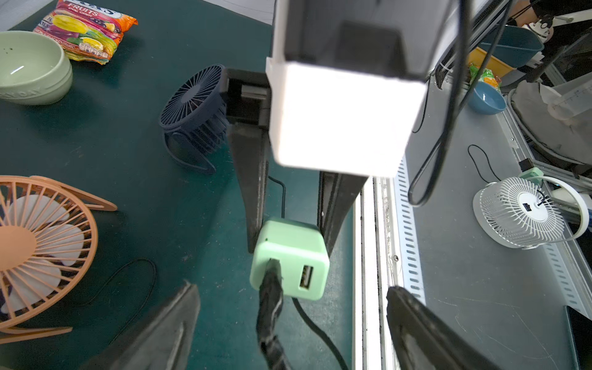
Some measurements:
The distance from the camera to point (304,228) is 0.136 meters.
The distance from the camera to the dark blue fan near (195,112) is 0.273 meters.
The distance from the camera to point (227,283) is 0.291 meters.
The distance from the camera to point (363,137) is 0.061 meters.
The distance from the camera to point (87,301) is 0.247 meters.
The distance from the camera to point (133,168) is 0.327 meters.
